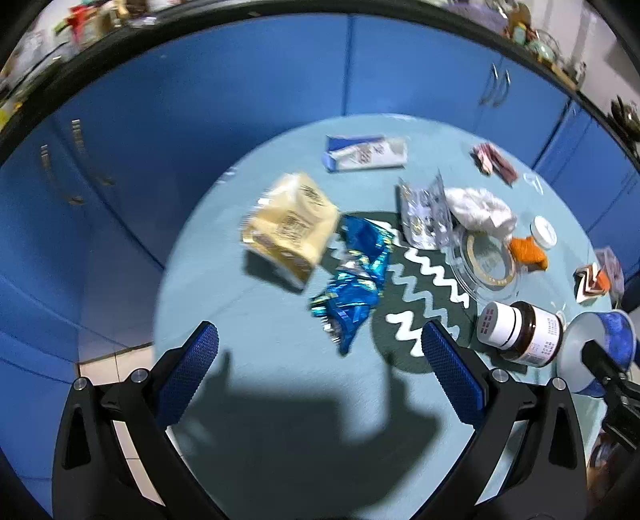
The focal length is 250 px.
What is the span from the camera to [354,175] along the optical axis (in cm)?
23.6

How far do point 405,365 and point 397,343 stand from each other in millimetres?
17

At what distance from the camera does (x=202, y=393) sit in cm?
13.3

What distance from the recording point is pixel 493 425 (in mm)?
43

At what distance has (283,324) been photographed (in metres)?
0.160

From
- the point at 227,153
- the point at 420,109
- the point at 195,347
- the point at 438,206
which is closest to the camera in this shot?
the point at 195,347

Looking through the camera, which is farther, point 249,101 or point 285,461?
point 249,101

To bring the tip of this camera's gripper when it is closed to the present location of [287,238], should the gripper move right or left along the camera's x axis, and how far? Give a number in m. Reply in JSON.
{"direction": "left", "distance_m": 0.021}

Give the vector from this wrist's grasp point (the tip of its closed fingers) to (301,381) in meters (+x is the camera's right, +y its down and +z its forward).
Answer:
(-0.011, 0.042, 0.010)

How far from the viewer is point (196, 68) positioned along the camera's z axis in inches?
7.13

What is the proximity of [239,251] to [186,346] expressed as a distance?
0.114 metres

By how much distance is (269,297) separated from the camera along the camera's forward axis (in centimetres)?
17.0

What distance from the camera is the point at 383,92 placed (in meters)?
0.303

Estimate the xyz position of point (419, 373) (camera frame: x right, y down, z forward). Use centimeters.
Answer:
(6.7, 7.6, 14.2)

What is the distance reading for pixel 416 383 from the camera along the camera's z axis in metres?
0.138

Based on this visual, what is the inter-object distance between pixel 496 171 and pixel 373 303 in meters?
0.278

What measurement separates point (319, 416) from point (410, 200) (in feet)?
0.604

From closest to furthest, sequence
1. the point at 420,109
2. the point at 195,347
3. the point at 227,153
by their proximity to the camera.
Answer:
the point at 195,347
the point at 227,153
the point at 420,109

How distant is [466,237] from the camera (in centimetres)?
19.7

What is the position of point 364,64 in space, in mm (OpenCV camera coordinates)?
(61, -260, 253)

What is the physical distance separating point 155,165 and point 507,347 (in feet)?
1.327

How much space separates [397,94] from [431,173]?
17.7 centimetres

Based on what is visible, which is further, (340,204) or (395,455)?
(340,204)

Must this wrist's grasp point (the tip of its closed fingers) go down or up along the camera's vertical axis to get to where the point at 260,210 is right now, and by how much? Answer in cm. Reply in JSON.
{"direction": "up", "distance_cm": 6.6}

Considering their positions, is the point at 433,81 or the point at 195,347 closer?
the point at 195,347

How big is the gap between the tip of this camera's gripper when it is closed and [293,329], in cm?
3.5

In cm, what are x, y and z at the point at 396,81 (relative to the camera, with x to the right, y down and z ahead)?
(11.7, -26.7, 29.2)
